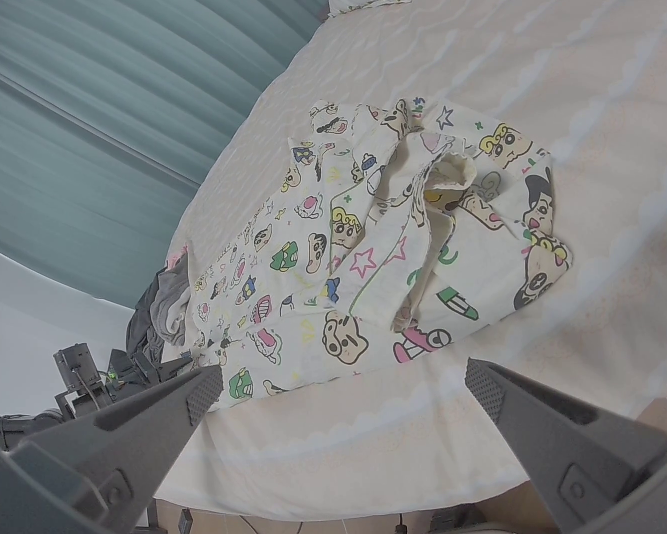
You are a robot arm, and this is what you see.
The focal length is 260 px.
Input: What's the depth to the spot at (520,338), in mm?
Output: Roughly 130 millimetres.
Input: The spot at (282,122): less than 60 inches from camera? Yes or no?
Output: yes
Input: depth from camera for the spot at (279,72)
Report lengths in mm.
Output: Approximately 1271 millimetres.
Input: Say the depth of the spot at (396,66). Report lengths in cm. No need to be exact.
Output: Looks like 32 centimetres.
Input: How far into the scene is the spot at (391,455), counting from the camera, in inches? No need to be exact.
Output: It's about 7 inches away.
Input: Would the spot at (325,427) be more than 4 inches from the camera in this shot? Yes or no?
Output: yes
